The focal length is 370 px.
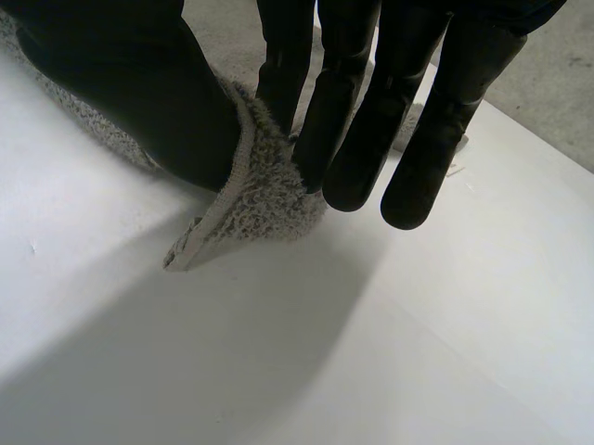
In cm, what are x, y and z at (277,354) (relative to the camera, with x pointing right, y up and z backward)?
(-0.7, -5.3, -14.3)

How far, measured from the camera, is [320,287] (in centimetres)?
17.1

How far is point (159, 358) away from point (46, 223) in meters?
0.066

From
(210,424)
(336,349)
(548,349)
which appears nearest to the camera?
(210,424)

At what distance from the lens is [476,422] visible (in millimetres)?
163

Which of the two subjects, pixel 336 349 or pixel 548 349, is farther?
pixel 548 349

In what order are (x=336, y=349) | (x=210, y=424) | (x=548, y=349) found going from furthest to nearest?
(x=548, y=349)
(x=336, y=349)
(x=210, y=424)

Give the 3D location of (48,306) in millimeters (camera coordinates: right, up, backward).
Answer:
(-82, -29, -121)

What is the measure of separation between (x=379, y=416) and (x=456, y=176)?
0.787 ft

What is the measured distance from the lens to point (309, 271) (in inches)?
6.86

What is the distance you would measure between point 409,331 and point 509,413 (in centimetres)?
6.0

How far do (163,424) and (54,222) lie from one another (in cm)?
8.4

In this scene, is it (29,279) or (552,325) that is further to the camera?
(552,325)

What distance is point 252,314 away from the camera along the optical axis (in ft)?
0.489

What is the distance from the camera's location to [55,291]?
12.4cm

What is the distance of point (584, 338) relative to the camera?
239 millimetres

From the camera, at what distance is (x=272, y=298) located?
0.157m

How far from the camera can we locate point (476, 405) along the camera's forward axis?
0.554 feet

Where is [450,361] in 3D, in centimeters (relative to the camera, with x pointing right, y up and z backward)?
(7.7, -7.0, -17.9)

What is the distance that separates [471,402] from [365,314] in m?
0.064

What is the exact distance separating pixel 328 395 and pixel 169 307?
7.0 cm

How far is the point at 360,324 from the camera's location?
0.555ft

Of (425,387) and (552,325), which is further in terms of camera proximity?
(552,325)
